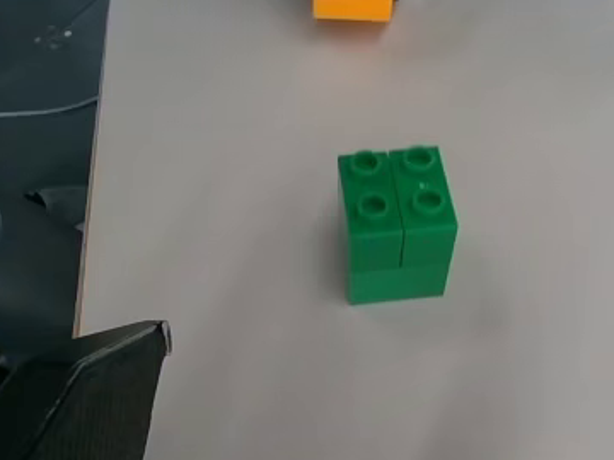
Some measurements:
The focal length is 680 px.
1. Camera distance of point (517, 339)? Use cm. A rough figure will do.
20 cm
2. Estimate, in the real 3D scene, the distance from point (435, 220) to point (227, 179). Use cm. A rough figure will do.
9 cm
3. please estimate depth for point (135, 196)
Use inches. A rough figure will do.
10 in
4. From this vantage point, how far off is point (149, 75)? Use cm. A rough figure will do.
28 cm
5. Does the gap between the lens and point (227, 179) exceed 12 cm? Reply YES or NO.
YES
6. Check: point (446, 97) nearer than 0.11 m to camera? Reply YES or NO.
NO
